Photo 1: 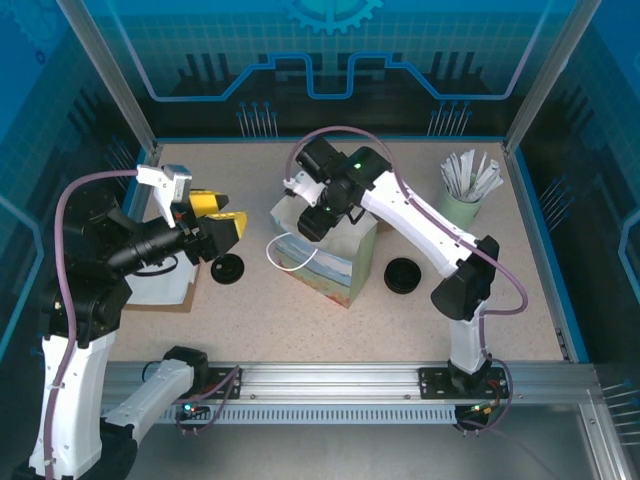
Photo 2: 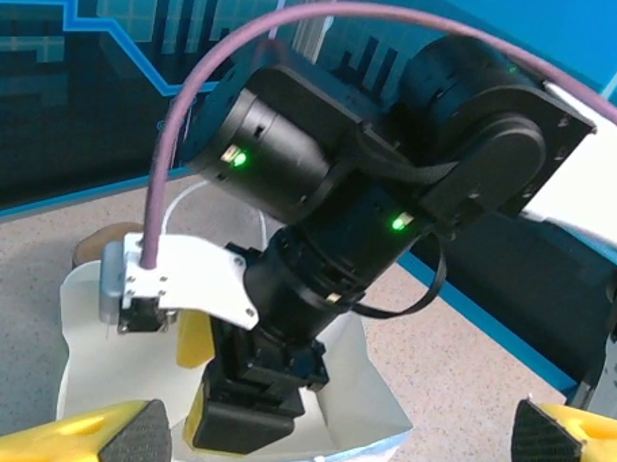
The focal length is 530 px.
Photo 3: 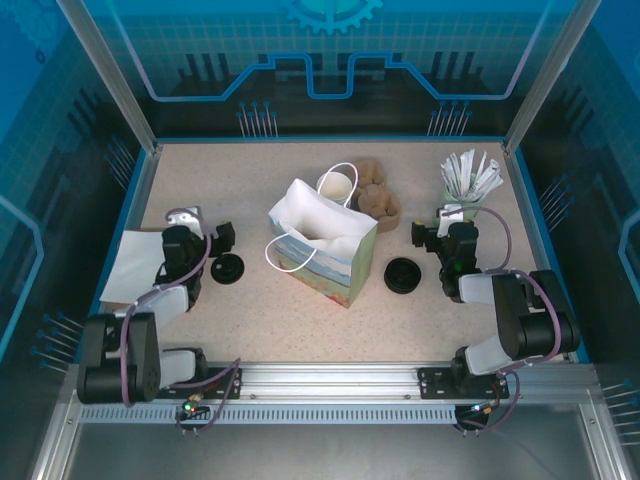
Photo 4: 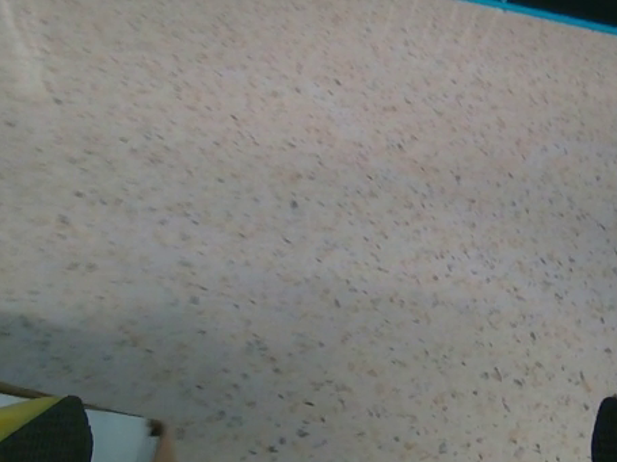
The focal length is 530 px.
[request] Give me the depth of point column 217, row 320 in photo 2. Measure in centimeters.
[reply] 29.1
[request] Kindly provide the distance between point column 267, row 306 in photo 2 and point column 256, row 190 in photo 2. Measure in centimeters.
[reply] 7.3
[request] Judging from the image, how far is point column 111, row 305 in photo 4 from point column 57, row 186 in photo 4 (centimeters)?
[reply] 7.1
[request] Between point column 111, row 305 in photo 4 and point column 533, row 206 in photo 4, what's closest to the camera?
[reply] point column 111, row 305 in photo 4
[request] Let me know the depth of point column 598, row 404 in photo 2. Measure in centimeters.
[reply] 43.0
